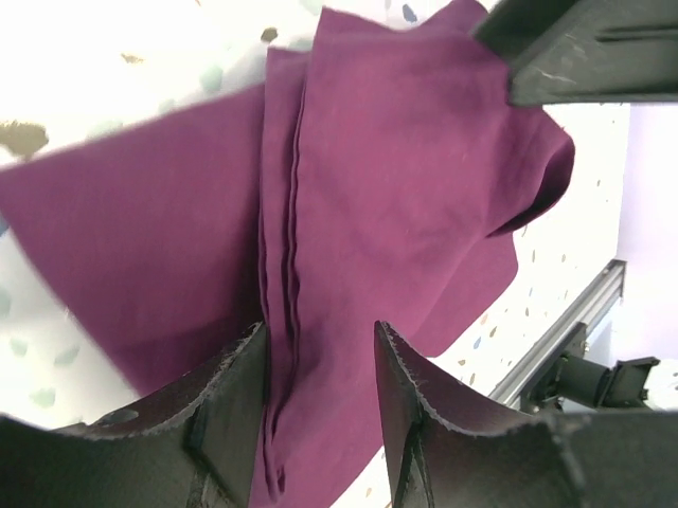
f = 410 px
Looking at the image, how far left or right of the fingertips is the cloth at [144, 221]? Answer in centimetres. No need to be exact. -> Something like 6 centimetres to the left.
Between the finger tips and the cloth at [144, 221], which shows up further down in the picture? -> The finger tips are further down in the picture.
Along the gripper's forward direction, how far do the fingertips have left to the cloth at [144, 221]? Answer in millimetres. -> Looks like 20 millimetres.
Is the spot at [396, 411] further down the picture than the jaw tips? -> Yes.
